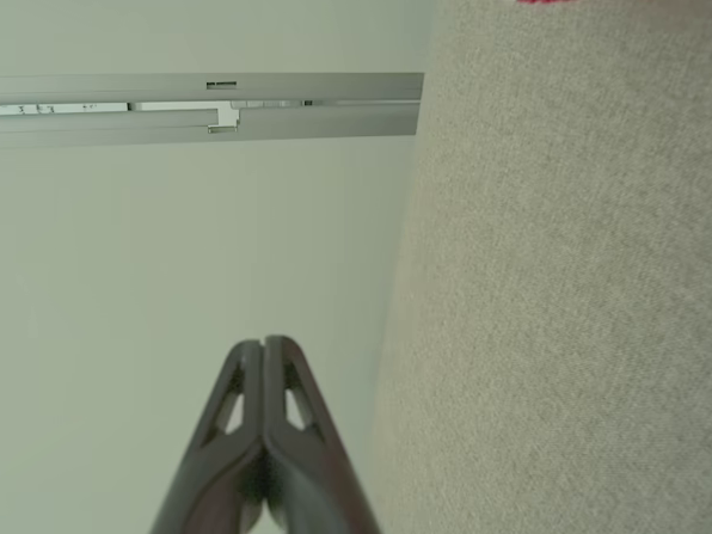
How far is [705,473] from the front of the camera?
0.167 m

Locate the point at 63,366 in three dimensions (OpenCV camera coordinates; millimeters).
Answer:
(-396, 135, 738)

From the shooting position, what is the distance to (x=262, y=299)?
30.25 inches

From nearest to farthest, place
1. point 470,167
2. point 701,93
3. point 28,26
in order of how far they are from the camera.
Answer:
1. point 701,93
2. point 470,167
3. point 28,26

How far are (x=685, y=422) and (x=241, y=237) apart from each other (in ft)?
1.971

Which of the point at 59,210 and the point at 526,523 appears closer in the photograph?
the point at 526,523

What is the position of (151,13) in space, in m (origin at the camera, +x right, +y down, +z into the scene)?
(-0.210, -0.262, 0.593)

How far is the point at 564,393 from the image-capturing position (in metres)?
0.223

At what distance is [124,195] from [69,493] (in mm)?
515

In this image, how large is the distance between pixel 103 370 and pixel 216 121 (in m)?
0.375

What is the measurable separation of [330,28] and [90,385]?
55.2cm

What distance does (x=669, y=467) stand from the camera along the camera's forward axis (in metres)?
0.177

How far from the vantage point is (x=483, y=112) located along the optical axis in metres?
0.285

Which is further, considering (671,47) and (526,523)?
(526,523)

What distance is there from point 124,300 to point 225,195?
0.629 feet

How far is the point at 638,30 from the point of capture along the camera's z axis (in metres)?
0.190

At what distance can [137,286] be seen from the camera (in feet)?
2.343

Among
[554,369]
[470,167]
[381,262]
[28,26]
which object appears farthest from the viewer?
[381,262]

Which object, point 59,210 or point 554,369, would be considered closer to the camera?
point 554,369

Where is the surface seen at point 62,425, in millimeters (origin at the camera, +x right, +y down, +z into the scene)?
(-424, 232, 780)

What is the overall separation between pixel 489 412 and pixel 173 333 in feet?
1.871

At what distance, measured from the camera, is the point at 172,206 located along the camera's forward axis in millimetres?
682

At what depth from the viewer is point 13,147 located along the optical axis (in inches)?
23.77
